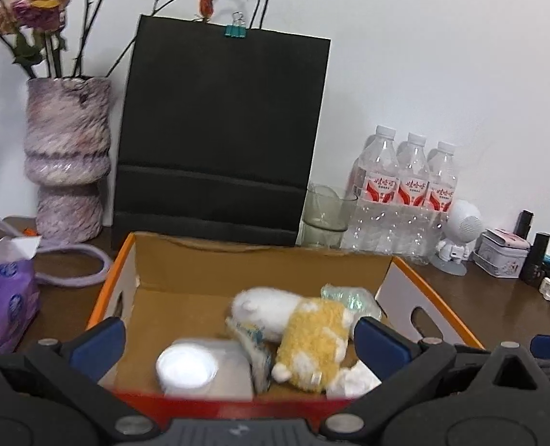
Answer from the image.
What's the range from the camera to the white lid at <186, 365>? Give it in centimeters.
22.5 centimetres or so.
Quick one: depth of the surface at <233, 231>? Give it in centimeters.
Roughly 48.3 centimetres.
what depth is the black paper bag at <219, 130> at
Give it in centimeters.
It's 44.2 centimetres away.
